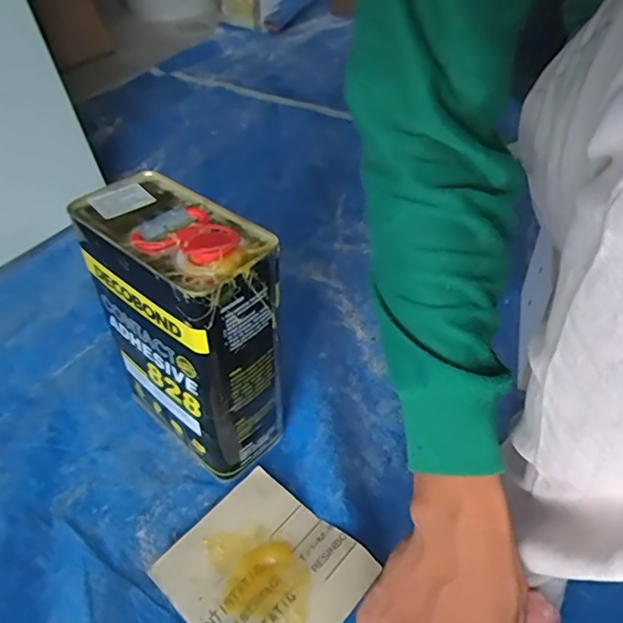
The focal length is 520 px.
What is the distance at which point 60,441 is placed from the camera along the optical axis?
0.53 meters

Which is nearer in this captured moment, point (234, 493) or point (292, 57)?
point (234, 493)

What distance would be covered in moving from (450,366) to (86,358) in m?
0.48

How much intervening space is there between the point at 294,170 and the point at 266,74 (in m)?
0.52

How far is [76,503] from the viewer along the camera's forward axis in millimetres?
494

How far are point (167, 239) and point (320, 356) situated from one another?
0.28 m

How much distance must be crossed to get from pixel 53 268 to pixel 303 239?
14.24 inches

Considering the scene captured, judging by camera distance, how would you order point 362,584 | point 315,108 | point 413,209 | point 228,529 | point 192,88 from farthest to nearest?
point 192,88, point 315,108, point 228,529, point 362,584, point 413,209

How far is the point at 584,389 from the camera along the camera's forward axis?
19.0 centimetres

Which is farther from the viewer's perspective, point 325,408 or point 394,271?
point 325,408

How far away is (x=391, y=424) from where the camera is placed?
564 millimetres

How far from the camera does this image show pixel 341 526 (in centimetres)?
46.9

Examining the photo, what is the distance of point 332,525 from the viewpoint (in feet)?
1.55

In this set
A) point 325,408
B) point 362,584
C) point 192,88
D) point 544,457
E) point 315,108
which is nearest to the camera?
point 544,457

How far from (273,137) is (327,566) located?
2.834ft

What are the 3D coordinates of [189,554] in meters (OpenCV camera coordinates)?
(-0.106, 0.211, 0.456)

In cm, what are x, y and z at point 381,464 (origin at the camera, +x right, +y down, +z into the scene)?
(7.1, 15.6, 53.2)

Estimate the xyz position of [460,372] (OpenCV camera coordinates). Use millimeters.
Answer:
(85, 35, 299)

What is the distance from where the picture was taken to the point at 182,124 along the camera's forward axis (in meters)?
1.12

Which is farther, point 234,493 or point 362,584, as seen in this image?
point 234,493

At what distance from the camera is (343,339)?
655mm

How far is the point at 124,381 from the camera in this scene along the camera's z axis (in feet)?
1.95

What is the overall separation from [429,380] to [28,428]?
438 millimetres
